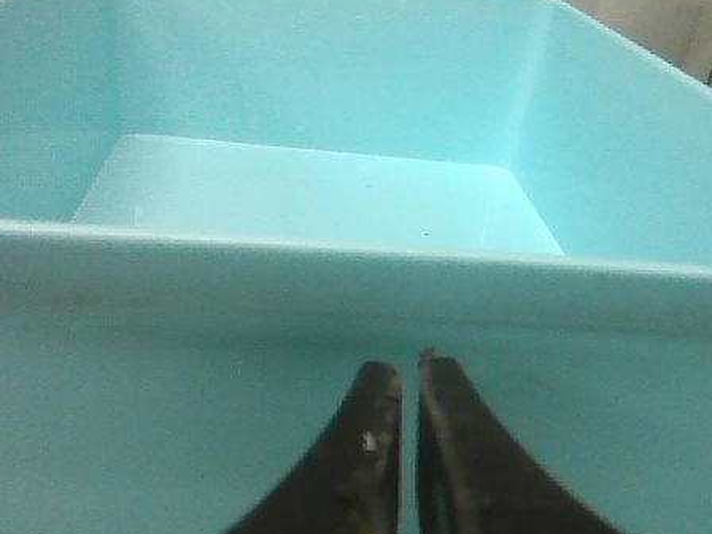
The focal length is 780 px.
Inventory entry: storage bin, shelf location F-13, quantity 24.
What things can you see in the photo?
I can see a light blue plastic bin and the two dark fingers of my gripper.

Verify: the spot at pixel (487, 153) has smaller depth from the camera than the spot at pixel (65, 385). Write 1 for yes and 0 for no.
0

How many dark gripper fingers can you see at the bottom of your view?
Two

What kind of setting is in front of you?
A plain plastic container with a raised rim fills almost all of the view.

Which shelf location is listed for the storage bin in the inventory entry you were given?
F-13

